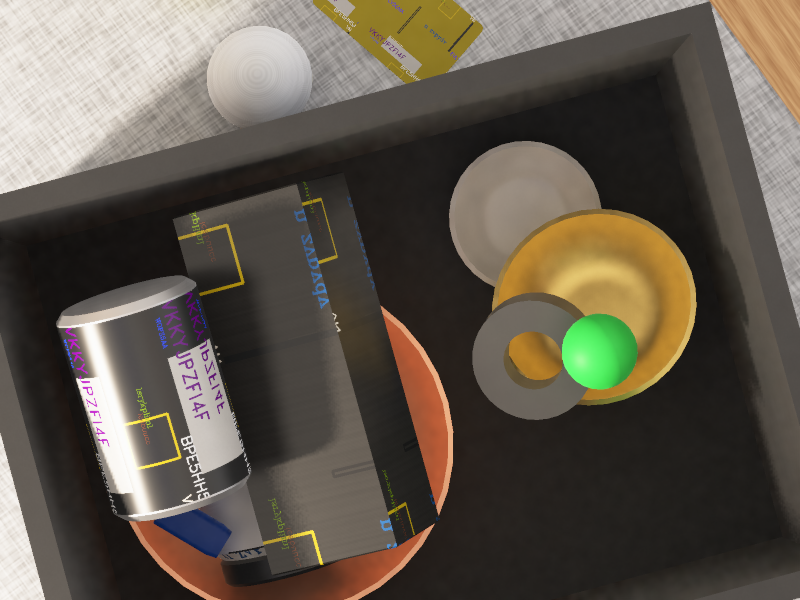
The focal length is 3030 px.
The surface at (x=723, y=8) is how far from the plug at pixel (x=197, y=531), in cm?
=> 117cm
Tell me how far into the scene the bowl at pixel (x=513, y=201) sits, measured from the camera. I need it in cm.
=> 173cm
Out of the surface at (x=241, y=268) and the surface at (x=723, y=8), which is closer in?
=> the surface at (x=241, y=268)
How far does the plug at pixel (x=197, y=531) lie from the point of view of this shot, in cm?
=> 164cm
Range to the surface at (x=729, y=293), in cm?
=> 166cm
